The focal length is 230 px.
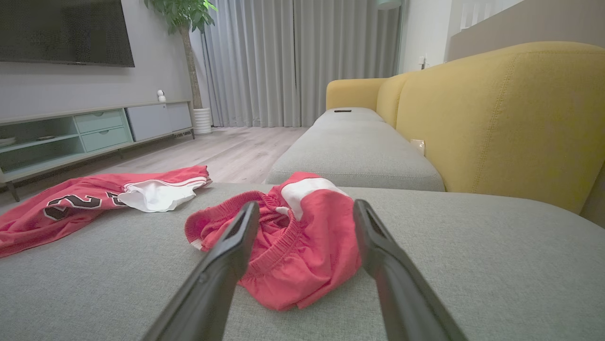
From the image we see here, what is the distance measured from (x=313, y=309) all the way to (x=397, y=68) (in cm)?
391.3

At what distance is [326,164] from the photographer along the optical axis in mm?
753

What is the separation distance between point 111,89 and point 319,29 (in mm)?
2781

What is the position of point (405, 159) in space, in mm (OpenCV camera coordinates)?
(334, -96, 756)

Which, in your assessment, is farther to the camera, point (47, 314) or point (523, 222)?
point (523, 222)

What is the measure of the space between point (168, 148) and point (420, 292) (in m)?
3.179

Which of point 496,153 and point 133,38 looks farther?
point 133,38

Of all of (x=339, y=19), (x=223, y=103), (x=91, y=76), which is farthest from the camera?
(x=223, y=103)

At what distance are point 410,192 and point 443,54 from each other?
1.679 meters

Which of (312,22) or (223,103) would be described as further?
(223,103)

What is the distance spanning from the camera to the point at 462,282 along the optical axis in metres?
0.245

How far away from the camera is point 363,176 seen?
2.301ft

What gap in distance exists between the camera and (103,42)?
7.014 ft

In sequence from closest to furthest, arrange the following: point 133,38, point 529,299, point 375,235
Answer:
point 375,235
point 529,299
point 133,38

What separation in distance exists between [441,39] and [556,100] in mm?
1530

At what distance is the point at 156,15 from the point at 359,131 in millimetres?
3255

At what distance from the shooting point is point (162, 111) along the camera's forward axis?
2579 mm

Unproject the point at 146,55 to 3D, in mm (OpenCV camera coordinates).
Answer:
(-1879, -1610, 2724)

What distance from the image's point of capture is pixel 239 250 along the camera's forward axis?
0.084m

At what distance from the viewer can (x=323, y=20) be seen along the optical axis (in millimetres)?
3325

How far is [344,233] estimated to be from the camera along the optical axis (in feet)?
0.773

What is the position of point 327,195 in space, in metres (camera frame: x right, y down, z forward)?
(0.025, 0.007, 0.241)

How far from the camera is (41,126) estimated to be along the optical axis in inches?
64.00
